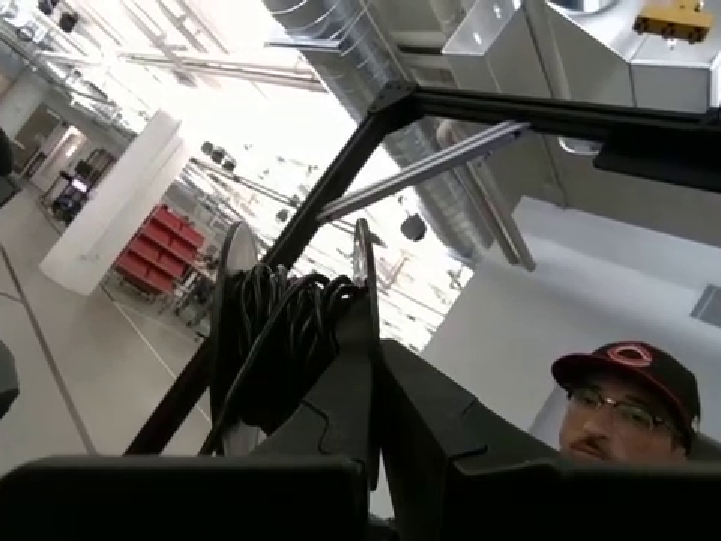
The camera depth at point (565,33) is 1.55 meters.
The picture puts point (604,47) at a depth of 1.50 meters.
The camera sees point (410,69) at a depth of 2.99 meters.
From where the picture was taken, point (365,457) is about 0.06 meters away.
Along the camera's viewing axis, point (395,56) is 2.86 meters out.
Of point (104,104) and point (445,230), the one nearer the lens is point (445,230).
